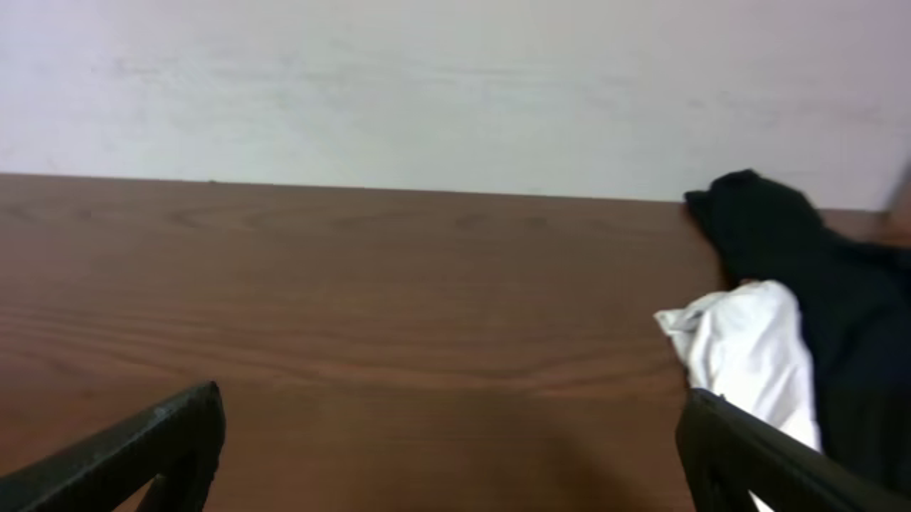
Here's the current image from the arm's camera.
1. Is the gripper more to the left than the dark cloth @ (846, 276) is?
yes
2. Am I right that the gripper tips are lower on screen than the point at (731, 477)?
no
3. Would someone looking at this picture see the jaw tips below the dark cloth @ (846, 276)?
yes
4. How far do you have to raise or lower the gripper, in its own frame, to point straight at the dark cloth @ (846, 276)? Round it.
10 cm down
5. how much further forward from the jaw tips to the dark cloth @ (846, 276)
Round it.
around 27 cm
